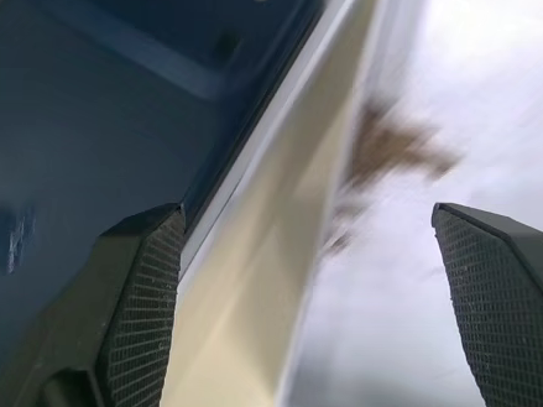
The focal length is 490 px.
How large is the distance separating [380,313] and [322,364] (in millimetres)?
23

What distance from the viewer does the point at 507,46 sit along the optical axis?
0.504 feet

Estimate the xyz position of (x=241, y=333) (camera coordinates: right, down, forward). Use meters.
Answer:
(-0.009, 0.040, 0.153)

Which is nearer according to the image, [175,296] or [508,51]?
[175,296]

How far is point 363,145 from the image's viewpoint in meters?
0.15

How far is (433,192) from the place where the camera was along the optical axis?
151 millimetres

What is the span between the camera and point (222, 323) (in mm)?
154

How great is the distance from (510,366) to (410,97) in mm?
99

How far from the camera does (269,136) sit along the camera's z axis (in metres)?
0.15

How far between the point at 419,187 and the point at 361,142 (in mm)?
23

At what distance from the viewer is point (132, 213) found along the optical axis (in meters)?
0.14

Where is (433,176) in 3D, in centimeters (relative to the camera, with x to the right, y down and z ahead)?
(5.0, -0.9, 15.2)

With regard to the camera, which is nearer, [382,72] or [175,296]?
[175,296]

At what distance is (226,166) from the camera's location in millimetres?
141

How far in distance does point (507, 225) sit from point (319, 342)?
0.272ft

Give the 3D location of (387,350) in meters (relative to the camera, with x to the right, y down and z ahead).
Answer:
(0.035, 0.044, 0.148)

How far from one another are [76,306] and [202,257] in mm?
89

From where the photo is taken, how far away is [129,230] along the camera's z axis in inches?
3.21

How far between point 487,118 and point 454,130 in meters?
0.01

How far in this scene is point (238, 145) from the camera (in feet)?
0.46

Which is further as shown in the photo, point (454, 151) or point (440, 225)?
point (454, 151)
